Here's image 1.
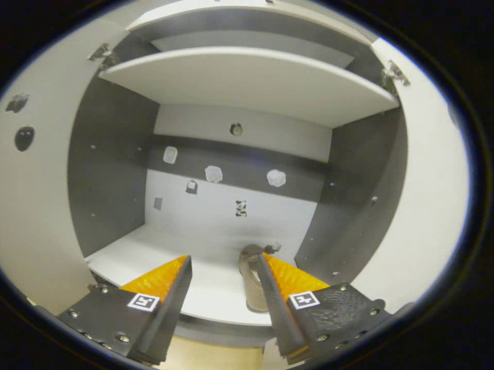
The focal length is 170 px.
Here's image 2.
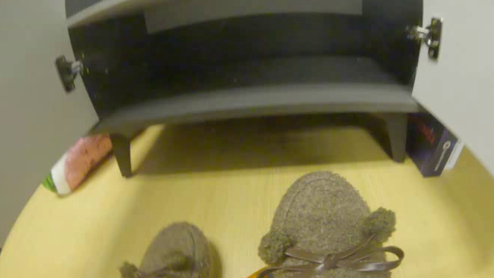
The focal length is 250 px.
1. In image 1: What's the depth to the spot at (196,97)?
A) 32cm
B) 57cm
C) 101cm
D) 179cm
A)
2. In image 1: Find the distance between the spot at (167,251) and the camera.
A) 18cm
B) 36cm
B)
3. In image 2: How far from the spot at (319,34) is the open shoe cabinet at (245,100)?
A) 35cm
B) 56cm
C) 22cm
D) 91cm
A)
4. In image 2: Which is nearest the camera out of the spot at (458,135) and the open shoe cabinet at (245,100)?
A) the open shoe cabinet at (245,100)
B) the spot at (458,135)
B)
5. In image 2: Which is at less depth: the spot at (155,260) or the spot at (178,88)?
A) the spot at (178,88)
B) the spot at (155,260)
B)
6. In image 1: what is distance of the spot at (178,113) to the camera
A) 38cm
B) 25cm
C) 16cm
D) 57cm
A)
